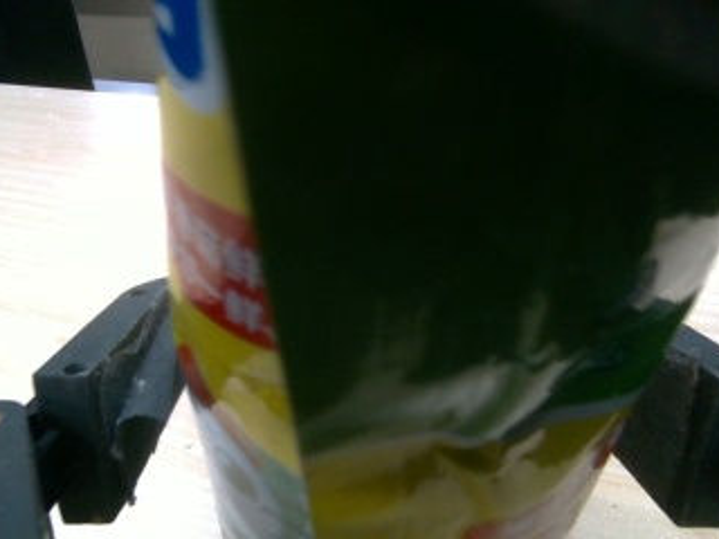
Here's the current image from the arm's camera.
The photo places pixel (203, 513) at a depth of 14.2 cm.
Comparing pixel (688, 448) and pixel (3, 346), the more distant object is pixel (3, 346).
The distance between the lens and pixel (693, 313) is 22.8 cm.
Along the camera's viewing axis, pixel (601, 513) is 14.8 cm out.
